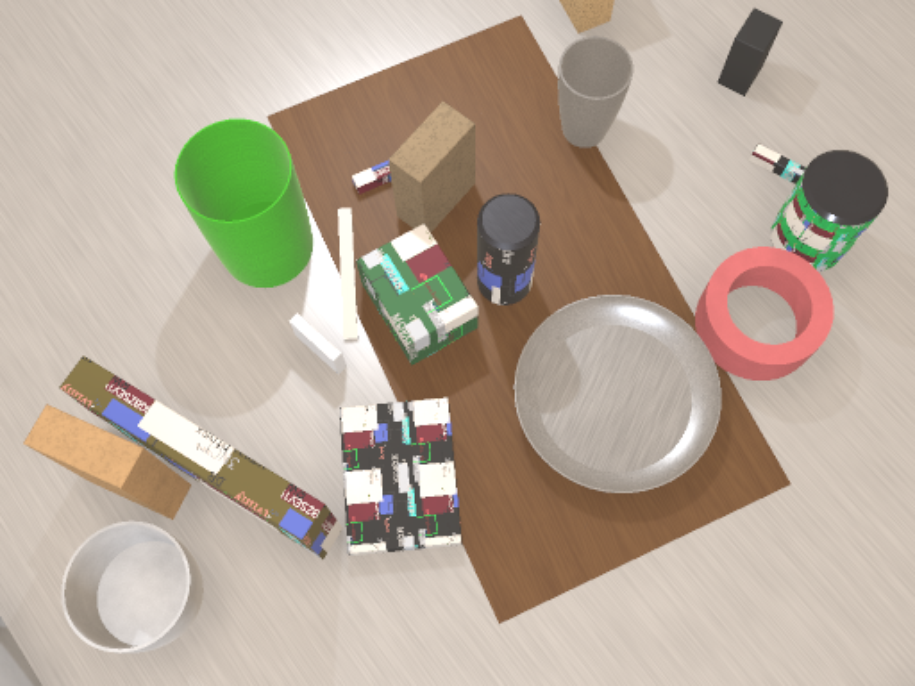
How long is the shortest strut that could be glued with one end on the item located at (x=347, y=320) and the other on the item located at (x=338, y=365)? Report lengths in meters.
0.017 meters
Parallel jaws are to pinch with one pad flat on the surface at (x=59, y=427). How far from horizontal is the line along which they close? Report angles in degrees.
90°
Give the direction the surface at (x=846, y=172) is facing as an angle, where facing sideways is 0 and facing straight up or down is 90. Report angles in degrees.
90°
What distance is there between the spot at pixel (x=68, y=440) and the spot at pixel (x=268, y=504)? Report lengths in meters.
0.161 meters
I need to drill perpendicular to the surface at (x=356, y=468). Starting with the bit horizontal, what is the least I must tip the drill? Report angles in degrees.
90°
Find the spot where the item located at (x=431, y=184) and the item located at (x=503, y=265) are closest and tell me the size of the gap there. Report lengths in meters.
0.061 meters
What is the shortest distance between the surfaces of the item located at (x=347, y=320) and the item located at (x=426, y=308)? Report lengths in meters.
0.007 meters
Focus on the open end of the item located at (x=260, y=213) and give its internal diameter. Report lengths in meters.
0.095 meters
